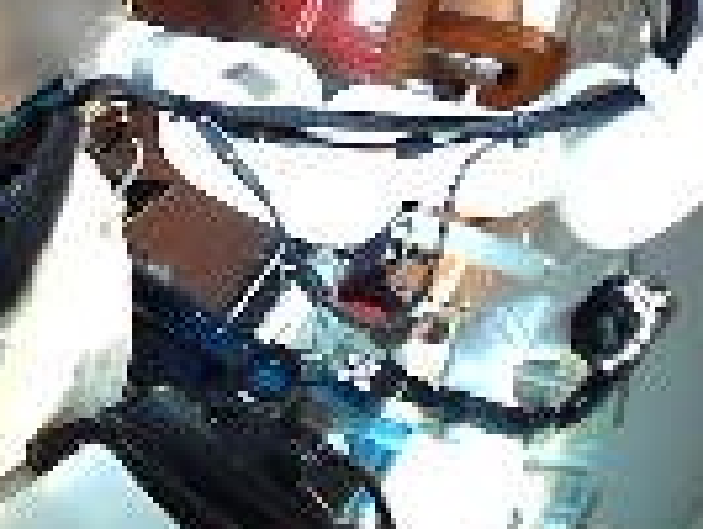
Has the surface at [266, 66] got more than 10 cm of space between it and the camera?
Yes.
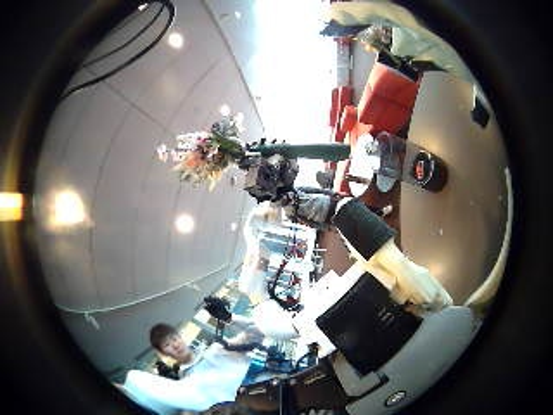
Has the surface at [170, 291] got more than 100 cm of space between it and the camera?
Yes.
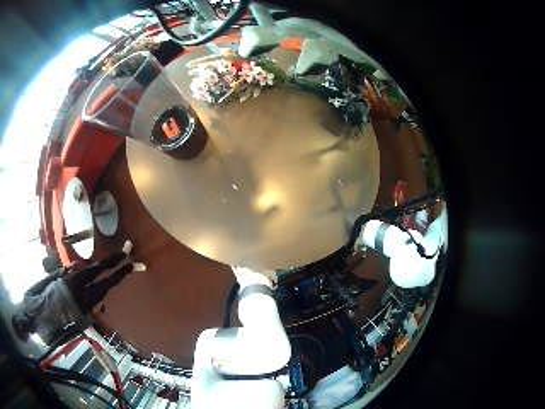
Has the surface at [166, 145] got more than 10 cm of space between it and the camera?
Yes.
